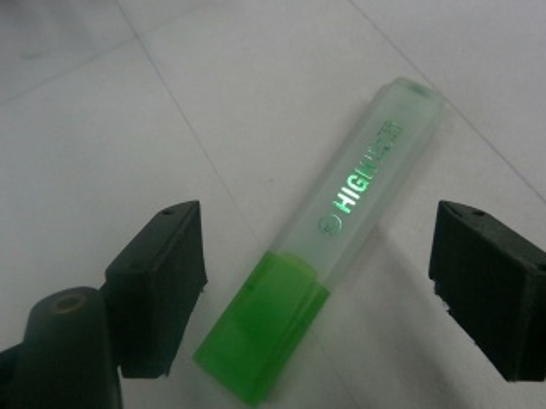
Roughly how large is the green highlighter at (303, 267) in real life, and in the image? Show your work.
Real span ≈ 12.4 cm
Edge pixels: (224, 383), (428, 89)
Apparent span = sqrt((428 - 224)^2 + (383 - 89)^2) = 358 px
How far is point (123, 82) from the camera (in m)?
0.158
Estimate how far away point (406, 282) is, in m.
0.121
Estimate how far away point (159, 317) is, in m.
0.069
